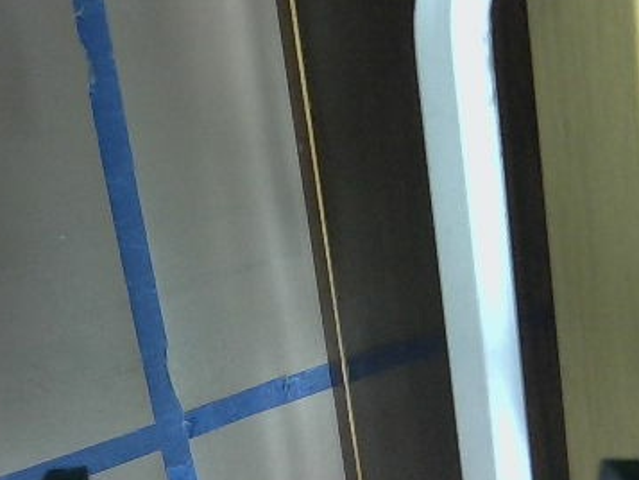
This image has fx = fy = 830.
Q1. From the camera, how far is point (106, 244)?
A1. Approx. 10.4 in.

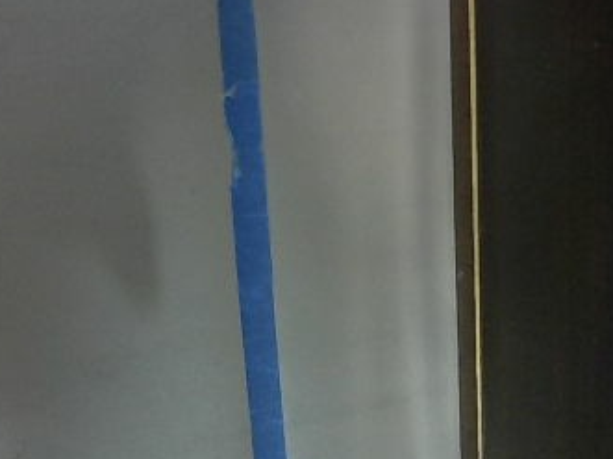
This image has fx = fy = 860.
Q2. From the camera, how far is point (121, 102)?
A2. Approx. 9.3 in.

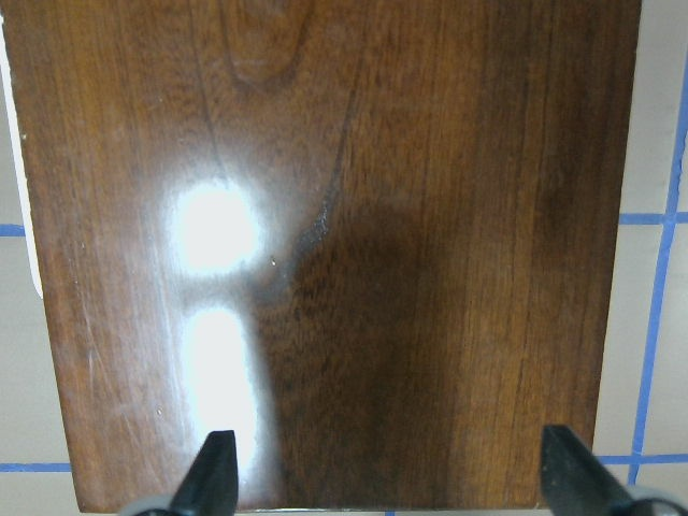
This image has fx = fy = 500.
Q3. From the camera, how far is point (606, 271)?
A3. Approx. 10.1 in.

